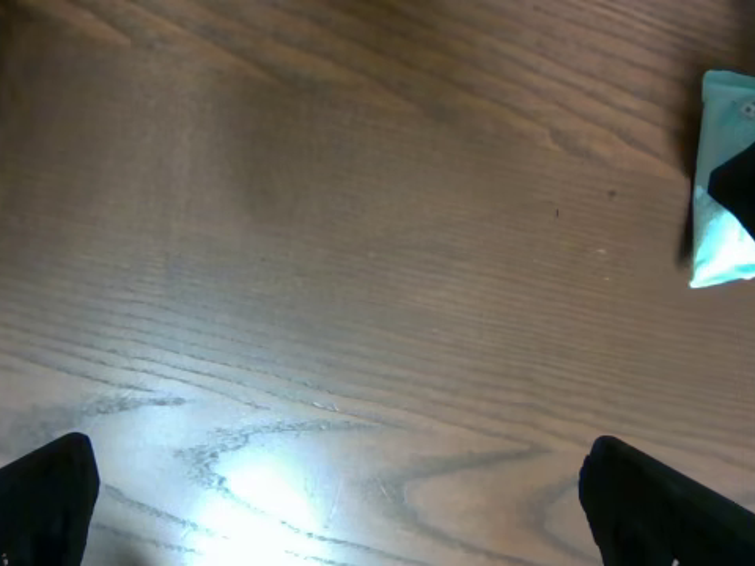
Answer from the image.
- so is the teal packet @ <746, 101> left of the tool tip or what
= no
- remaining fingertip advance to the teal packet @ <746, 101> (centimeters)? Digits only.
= 24
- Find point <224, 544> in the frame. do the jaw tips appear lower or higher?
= higher
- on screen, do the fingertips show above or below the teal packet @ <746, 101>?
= below
